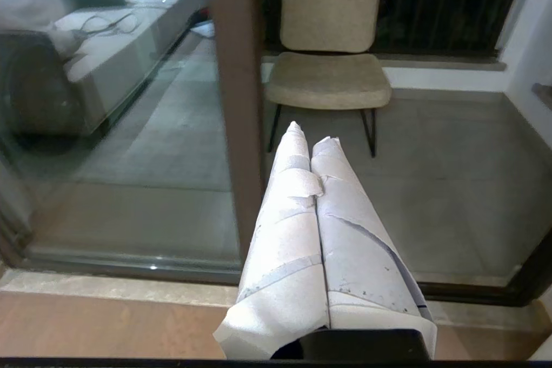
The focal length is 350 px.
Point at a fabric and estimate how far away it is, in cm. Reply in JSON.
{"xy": [330, 5], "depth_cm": 192.2}
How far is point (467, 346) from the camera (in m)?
1.19
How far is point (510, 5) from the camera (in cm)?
202.0
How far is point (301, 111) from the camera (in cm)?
215.8
